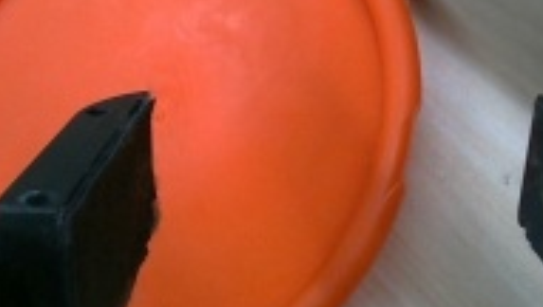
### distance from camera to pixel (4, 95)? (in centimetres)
18.5 cm

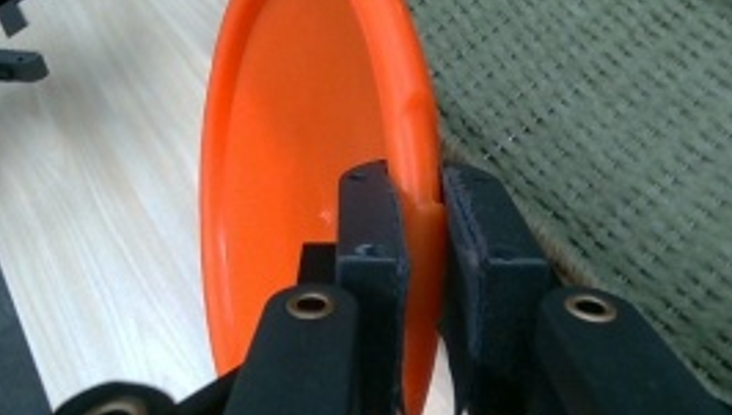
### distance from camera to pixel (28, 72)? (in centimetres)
35.8 cm

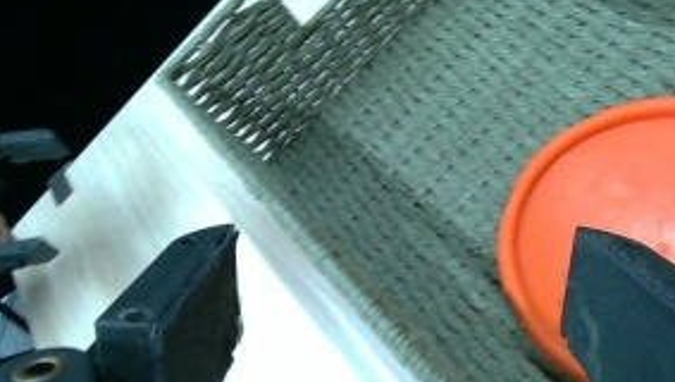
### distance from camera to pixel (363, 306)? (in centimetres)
17.7 cm

